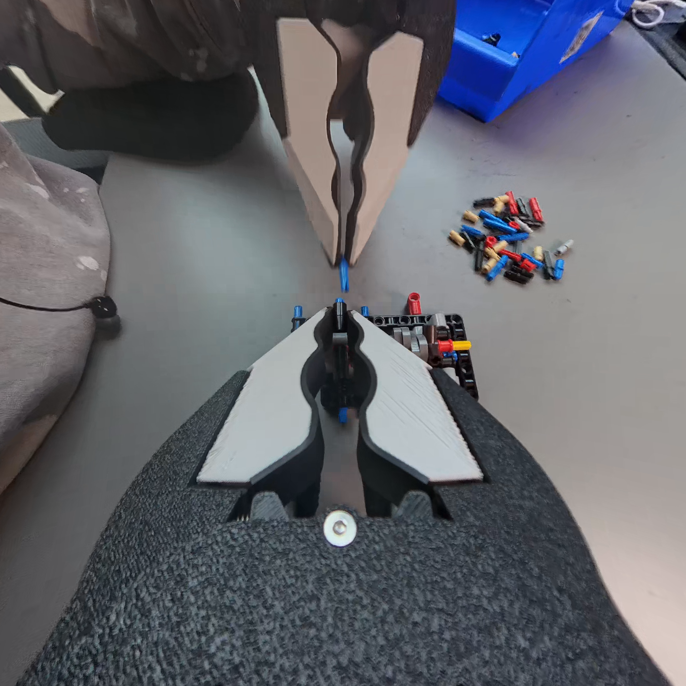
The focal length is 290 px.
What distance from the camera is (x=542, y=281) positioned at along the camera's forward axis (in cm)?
20.5

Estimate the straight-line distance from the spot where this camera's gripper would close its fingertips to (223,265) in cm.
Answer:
10.5

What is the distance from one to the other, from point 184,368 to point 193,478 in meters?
0.12

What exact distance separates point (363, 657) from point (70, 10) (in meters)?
0.37

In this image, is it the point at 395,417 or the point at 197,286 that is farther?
the point at 197,286

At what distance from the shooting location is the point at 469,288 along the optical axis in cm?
20.1

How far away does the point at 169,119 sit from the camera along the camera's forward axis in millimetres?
238

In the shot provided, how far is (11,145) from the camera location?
0.18 metres

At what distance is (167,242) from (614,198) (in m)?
0.36

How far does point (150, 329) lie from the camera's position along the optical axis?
0.594 ft

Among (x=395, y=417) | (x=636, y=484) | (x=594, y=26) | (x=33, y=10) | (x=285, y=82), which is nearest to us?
(x=395, y=417)

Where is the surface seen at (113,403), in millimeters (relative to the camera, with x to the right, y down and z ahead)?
(-130, 34, 162)

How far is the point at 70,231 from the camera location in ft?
0.58

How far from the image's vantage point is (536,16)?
355 millimetres

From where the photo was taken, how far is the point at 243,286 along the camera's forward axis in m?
0.20

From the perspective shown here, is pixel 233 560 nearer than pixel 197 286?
Yes

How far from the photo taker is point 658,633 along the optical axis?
0.432 feet

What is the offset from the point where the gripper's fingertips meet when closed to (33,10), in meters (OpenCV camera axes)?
(-0.215, -0.216, 0.047)

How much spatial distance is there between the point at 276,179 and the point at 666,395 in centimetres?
30.8

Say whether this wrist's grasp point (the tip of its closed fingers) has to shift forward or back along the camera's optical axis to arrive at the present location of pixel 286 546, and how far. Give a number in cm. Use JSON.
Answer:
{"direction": "back", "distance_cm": 10.4}

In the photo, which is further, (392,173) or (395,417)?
(392,173)

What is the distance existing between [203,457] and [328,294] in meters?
0.14

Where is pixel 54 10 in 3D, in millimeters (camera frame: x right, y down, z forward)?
(-201, -231, 200)

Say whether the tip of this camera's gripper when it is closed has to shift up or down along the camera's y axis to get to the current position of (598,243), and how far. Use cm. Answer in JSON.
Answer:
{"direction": "up", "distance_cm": 6.2}

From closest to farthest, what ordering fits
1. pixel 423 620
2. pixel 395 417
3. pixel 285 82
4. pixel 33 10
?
pixel 423 620 → pixel 395 417 → pixel 285 82 → pixel 33 10

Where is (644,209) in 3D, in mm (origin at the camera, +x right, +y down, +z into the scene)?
(246, -109, 235)

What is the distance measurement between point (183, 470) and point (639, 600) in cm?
21.1
